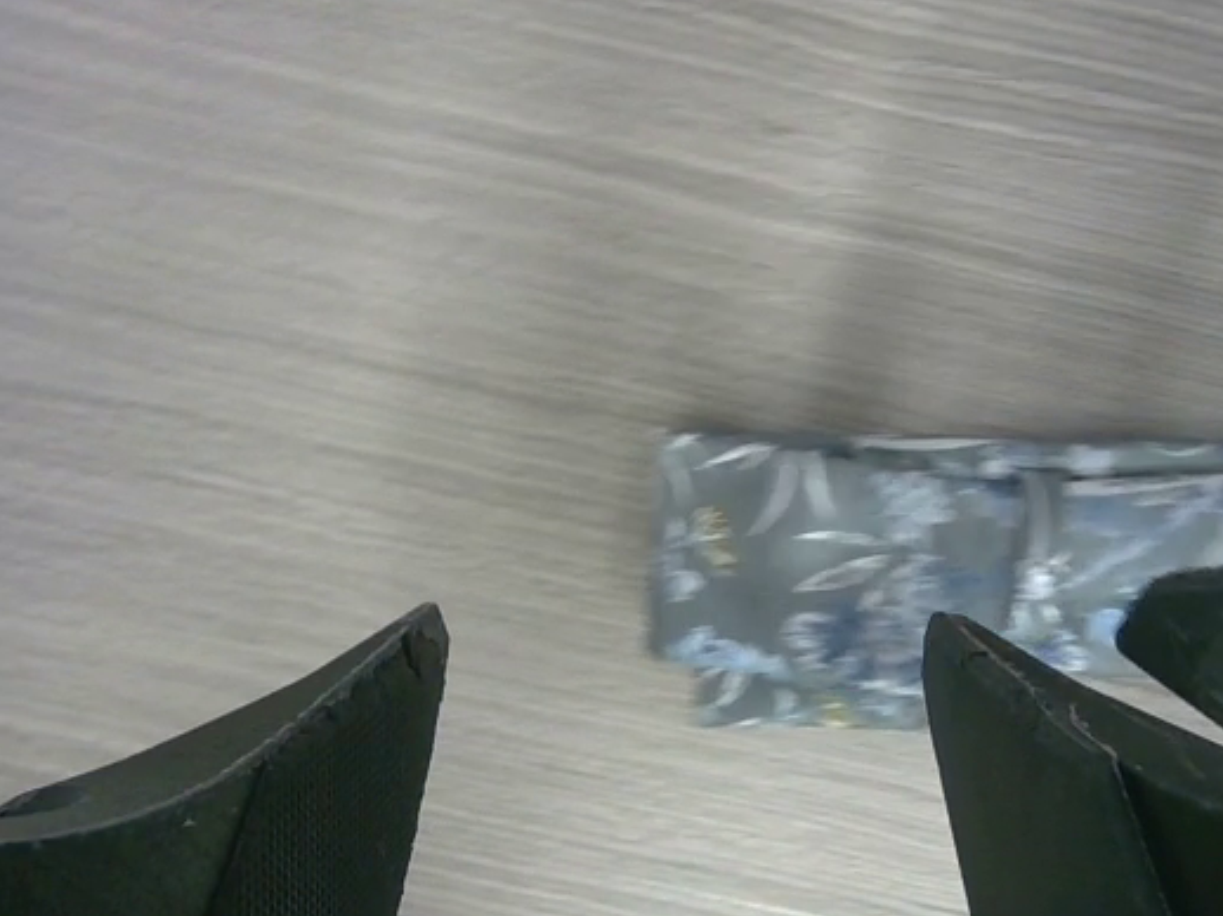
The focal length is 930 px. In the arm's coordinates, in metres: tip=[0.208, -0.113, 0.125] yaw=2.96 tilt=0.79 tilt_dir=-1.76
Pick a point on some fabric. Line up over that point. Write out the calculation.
Fabric: at (811, 553)
Going straight down, the gripper lands at: (693, 572)
Offset right in the image ≈ 0.026 m
Offset up in the image ≈ 0.006 m
Image right, in the arm's axes = (cos(yaw), sin(yaw)) = (cos(2.96), sin(2.96)) = (-0.984, 0.181)
Image up, in the arm's axes = (-sin(yaw), cos(yaw)) = (-0.181, -0.984)
Move = offset right × image right + offset up × image up = 0.026 × (-0.984, 0.181) + 0.006 × (-0.181, -0.984) = (-0.027, -0.001) m
Target = tip + move = (0.208, -0.113) + (-0.027, -0.001) = (0.181, -0.114) m
Distance to move = √((-0.027)² + (-0.001)²) = 0.027 m
Lined up before the move (within 0.02 m)? 0.027 ≥ 0.02, so no
